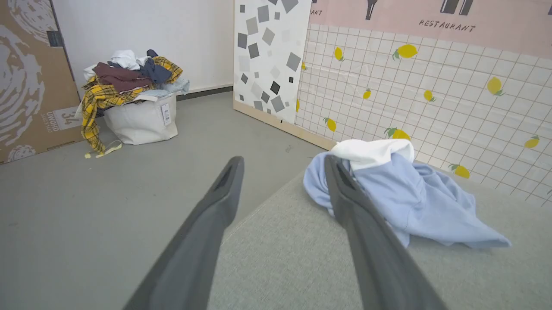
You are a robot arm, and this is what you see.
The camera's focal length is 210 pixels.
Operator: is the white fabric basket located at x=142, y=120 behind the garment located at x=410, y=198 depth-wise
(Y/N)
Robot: Y
